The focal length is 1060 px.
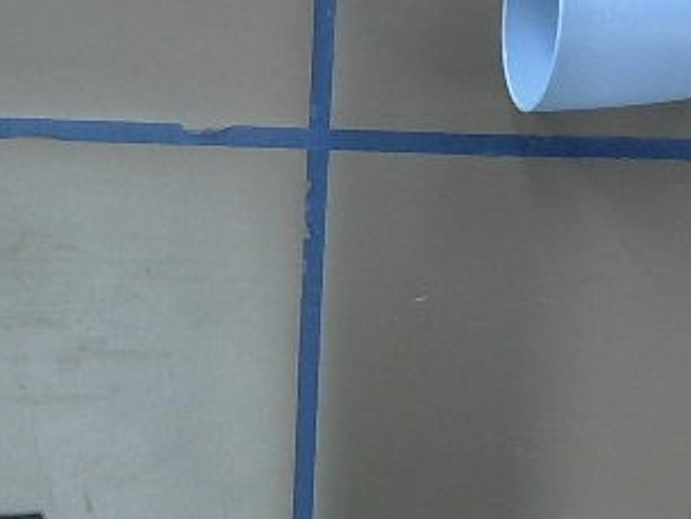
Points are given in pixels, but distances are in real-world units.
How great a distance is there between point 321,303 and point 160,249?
8.1 cm

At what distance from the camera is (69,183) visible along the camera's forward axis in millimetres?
493

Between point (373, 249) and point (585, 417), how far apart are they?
13.0 centimetres

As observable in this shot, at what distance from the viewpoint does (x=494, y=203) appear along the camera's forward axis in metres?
0.503

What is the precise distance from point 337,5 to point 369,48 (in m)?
0.024

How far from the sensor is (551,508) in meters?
0.521

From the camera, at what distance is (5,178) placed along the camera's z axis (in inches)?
19.36

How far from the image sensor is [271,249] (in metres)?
0.501

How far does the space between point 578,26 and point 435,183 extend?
0.109m

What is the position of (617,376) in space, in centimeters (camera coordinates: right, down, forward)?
(12.9, 5.6, 51.5)

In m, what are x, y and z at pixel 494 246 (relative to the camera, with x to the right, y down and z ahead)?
(0.070, -0.006, 0.505)

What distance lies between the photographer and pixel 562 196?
504 mm

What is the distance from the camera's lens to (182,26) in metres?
0.487

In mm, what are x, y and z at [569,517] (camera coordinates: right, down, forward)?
(109, 126, 522)

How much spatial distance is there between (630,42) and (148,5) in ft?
0.697

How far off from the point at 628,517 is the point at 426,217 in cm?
17.7

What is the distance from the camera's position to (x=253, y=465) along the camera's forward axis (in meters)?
0.513

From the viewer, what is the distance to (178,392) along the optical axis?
1.663 ft
